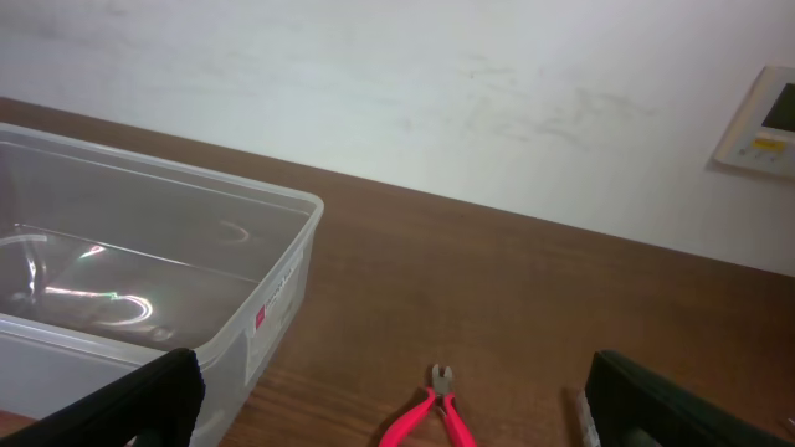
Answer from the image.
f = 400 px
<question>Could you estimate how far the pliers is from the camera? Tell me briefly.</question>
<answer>30.0 centimetres or so.</answer>
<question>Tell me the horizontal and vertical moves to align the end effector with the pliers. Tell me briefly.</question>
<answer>Move 3.4 centimetres to the right and 16.9 centimetres down.</answer>
